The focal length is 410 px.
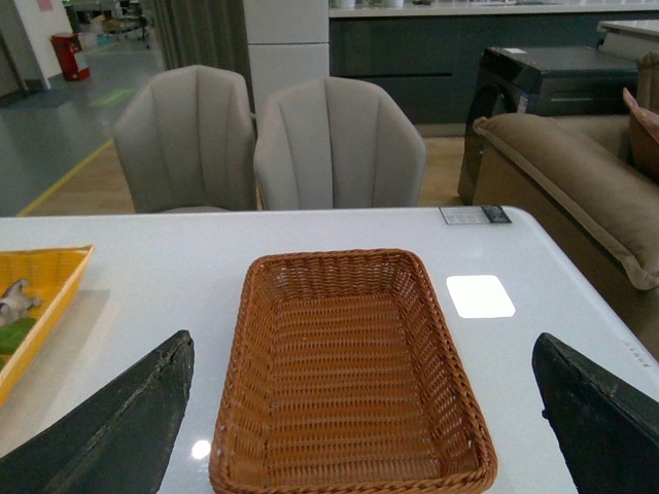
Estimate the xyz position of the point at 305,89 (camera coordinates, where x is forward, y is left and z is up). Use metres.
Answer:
(1.113, 0.066, 0.443)

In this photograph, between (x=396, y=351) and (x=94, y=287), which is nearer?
(x=396, y=351)

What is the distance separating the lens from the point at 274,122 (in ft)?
3.541

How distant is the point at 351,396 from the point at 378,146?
82.2 cm

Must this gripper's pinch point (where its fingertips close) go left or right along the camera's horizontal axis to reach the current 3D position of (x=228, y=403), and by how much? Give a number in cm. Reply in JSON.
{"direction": "left", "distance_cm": 10.6}

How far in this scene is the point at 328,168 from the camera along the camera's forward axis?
3.859ft

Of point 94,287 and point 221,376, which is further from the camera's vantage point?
point 94,287

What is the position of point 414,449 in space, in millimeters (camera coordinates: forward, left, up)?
(415, -86, -201)

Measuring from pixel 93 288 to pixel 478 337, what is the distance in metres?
0.594

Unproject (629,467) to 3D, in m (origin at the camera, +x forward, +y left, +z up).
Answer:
(0.072, -0.053, -0.038)

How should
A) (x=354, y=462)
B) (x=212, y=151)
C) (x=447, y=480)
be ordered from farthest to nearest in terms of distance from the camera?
(x=212, y=151)
(x=354, y=462)
(x=447, y=480)

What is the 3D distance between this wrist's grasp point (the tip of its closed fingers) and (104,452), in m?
0.057

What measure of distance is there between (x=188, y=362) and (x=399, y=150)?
1071 mm

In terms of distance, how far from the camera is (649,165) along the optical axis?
1.208m

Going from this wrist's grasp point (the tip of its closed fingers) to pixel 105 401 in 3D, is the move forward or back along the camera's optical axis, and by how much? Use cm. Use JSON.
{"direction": "back", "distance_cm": 2.8}

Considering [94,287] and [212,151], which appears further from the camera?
[212,151]

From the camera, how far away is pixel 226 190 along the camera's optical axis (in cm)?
140.5

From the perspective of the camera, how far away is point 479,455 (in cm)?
35.3

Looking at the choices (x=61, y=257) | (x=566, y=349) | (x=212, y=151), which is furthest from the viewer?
(x=212, y=151)

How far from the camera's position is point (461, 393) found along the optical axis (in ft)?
1.319

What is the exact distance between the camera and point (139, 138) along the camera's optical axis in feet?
4.363

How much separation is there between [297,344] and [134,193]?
1105mm

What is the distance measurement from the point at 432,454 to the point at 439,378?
7.7 cm

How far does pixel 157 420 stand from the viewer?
81 mm

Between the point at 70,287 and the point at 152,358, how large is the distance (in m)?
0.595

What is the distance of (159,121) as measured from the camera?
53.34 inches

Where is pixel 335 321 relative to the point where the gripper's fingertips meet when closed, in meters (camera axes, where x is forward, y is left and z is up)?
(0.470, 0.000, -0.075)
